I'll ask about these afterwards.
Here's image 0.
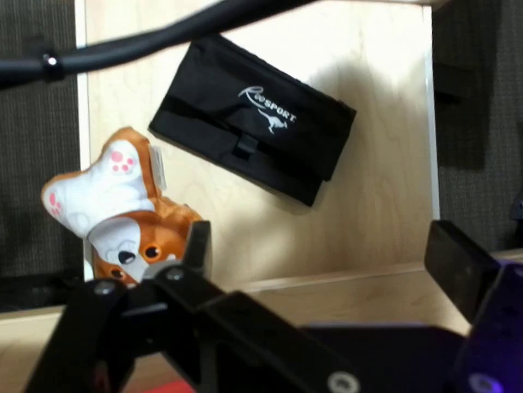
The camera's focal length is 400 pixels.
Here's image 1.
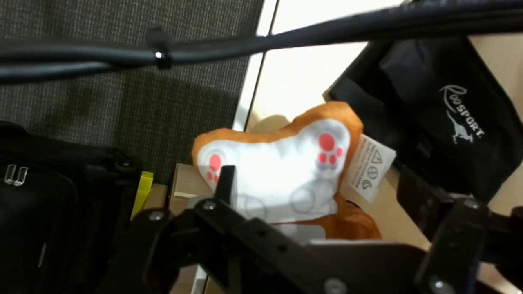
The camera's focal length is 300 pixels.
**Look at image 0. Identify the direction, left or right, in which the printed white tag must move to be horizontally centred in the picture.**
right

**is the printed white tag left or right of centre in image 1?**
right

